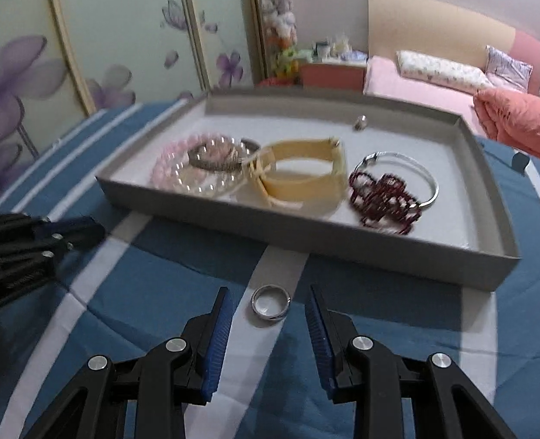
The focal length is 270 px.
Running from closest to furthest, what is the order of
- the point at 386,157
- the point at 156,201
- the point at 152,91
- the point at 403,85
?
the point at 156,201
the point at 386,157
the point at 152,91
the point at 403,85

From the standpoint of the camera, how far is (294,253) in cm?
16.6

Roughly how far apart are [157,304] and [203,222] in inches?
2.52

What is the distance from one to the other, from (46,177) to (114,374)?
0.41 metres

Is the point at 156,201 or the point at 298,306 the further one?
the point at 156,201

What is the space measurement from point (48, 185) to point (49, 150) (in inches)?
7.72

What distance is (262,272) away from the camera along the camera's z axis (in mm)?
159

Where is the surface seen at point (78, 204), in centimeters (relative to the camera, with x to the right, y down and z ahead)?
(-21.1, -1.8, 23.8)

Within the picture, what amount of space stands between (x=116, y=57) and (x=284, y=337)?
4.009ft

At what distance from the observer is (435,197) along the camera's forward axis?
181mm

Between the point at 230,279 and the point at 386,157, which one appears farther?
the point at 386,157

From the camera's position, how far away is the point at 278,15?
1.53 m

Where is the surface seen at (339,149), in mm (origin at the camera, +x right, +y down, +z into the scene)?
(47, -48, 174)

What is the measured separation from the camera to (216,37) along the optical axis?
1.38 m

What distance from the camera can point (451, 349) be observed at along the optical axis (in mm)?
107

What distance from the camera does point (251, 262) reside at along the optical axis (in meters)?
0.17

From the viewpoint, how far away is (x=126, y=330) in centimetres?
13.7
